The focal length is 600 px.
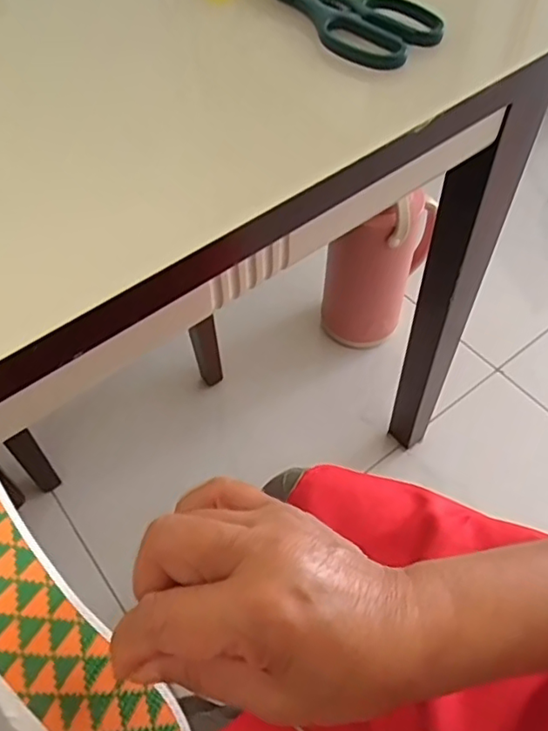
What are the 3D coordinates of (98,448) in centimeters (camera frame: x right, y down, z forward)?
(-31.9, 15.1, 108.3)

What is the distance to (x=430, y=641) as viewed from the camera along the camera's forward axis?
0.21 m

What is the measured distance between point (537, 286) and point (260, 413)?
975 mm

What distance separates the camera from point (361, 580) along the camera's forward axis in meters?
0.22

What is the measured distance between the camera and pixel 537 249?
1545mm

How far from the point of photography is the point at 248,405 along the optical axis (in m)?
1.14

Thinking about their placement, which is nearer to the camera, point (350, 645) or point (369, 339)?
point (350, 645)

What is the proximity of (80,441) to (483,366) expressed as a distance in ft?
2.60

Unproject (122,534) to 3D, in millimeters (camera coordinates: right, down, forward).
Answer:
(-262, 292, 1028)

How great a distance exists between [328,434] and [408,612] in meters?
0.90

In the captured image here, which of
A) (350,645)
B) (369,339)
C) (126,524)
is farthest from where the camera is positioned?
(369,339)

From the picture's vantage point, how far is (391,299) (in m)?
1.07

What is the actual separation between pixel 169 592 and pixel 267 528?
0.04 m

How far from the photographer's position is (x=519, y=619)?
0.23 meters

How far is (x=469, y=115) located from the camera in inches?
15.38

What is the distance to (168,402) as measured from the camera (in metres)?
1.13

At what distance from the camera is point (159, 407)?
3.695ft

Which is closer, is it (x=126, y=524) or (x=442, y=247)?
(x=442, y=247)

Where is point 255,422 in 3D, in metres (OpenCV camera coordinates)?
(-0.035, 0.108, 1.135)

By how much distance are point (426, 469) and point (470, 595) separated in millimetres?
858

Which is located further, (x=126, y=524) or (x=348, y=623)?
(x=126, y=524)

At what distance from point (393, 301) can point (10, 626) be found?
0.94 metres

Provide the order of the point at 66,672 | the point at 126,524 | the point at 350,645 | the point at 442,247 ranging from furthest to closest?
the point at 126,524 > the point at 442,247 > the point at 66,672 > the point at 350,645
